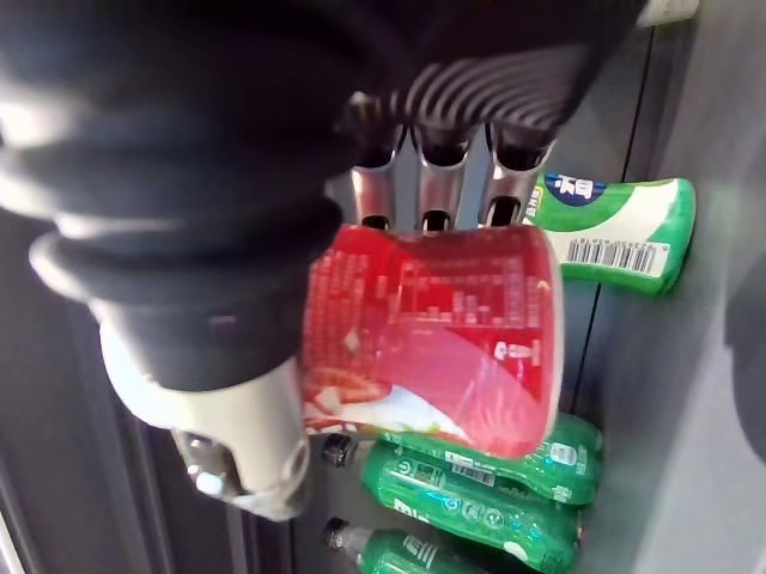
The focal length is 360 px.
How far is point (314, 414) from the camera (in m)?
0.098
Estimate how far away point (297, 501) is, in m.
0.086
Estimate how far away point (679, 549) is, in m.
0.107
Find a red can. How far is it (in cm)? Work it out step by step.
Location: (435, 331)
Edges: (433, 234), (433, 433)
Span in pixels = 433 − 234 = 199 px
Real span ≈ 5.4 cm
Distance from the camera = focal length × real span / span in pixels = 360 × 5.4 / 199 = 9.8 cm
